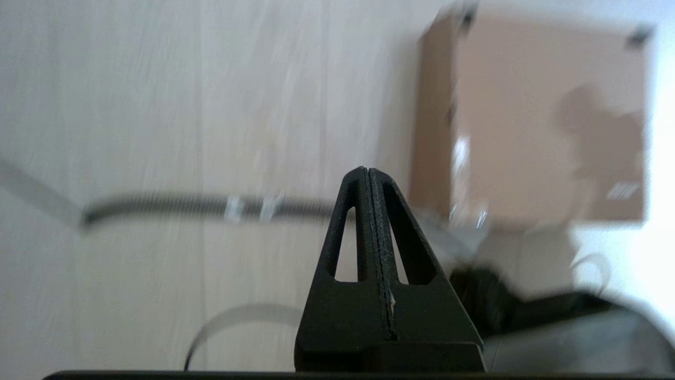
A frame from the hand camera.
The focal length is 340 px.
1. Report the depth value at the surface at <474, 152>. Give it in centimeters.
Around 48.4 centimeters
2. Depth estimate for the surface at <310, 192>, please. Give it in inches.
Around 24.0 inches
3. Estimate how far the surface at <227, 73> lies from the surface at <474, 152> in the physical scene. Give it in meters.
Around 0.409 meters
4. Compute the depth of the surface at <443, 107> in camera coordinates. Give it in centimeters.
Around 51.3 centimeters
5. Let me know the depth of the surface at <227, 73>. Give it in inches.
Around 22.2 inches
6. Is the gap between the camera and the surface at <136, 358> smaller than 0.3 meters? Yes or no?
No
